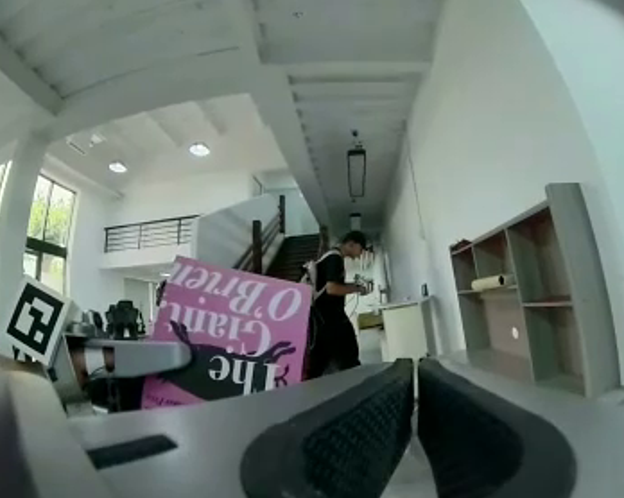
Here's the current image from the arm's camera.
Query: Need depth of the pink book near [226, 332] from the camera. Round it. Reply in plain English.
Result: The range from the camera to the pink book near [226, 332] is 0.3 m.
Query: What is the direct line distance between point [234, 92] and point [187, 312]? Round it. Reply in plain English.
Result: The straight-line distance between point [234, 92] and point [187, 312] is 2.2 m.
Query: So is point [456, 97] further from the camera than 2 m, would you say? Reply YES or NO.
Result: NO
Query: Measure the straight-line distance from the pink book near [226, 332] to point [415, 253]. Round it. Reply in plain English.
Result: The Euclidean distance from the pink book near [226, 332] to point [415, 253] measures 2.8 m.
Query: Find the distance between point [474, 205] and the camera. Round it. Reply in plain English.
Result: From the viewpoint of this photo, point [474, 205] is 1.2 m away.
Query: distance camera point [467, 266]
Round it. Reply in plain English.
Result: The camera is separated from point [467, 266] by 1.3 m.
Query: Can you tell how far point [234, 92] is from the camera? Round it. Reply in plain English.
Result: In camera coordinates, point [234, 92] has a depth of 2.0 m.
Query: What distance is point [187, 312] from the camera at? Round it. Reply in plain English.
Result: The estimated depth of point [187, 312] from the camera is 0.3 m.
